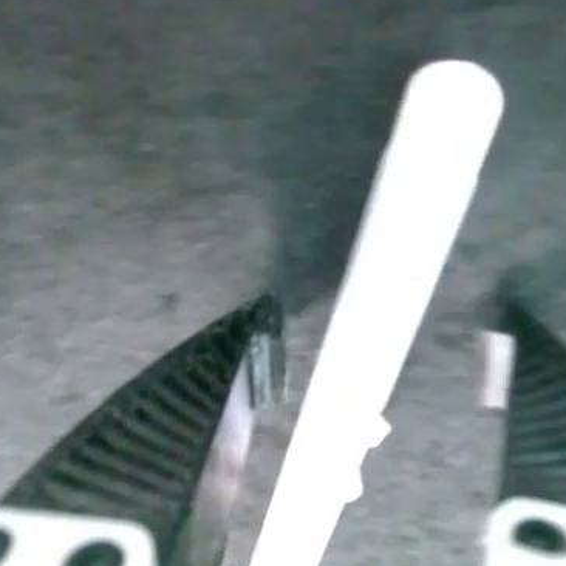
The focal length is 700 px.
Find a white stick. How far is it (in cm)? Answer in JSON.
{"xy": [450, 113], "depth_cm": 11.4}
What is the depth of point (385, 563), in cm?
19.1
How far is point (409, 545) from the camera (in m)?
0.19
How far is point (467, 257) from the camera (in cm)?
13.1
